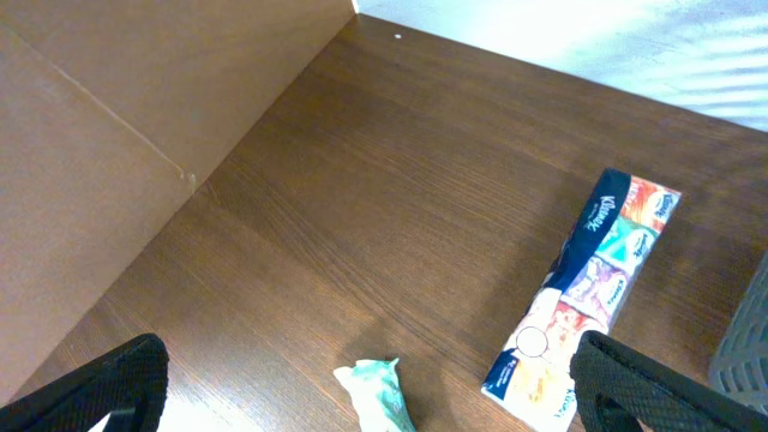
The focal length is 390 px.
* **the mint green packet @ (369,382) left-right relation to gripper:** left
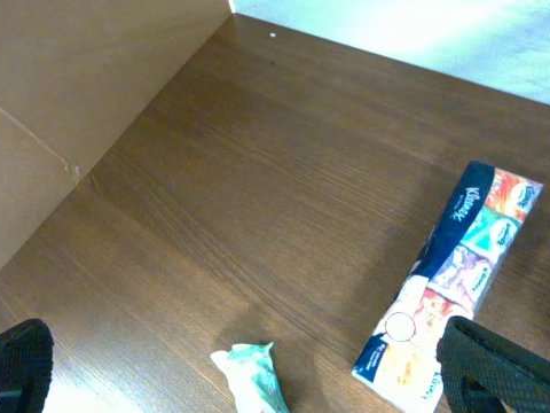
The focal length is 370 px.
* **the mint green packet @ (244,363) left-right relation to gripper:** left
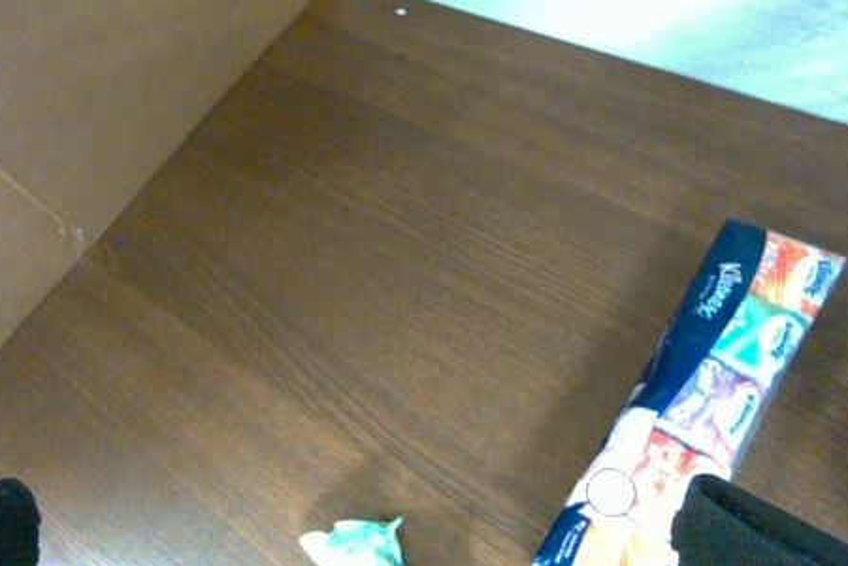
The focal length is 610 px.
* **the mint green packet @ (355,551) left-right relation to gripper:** left
